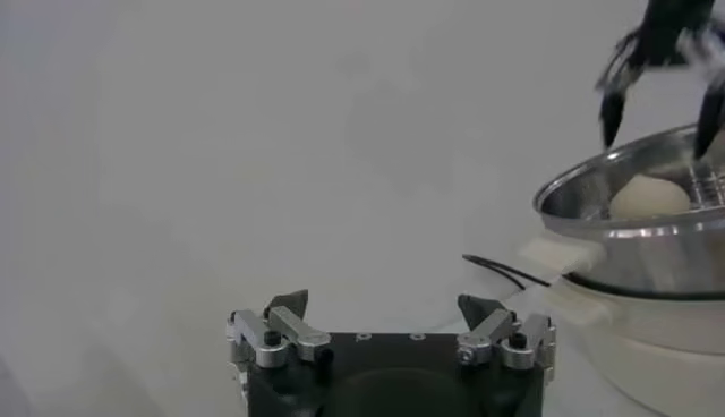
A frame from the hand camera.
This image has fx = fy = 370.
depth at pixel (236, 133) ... 0.564 metres
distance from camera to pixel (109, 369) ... 0.558 metres
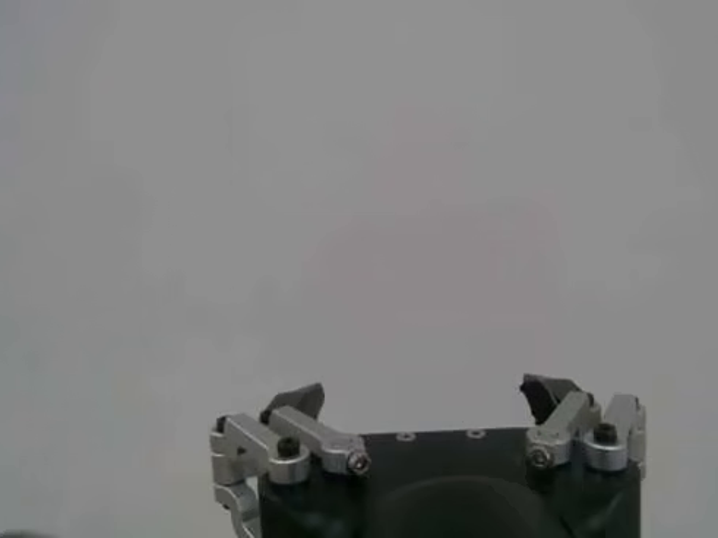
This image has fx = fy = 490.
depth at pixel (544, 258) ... 0.333 metres
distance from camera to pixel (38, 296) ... 0.473 metres
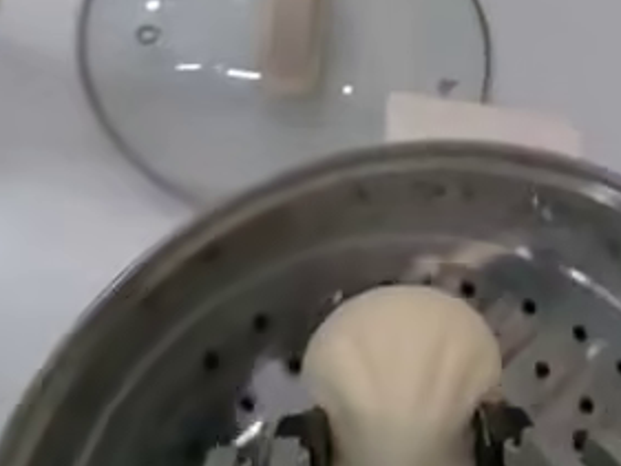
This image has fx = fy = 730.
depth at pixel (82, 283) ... 0.443 metres
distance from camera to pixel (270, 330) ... 0.285 metres
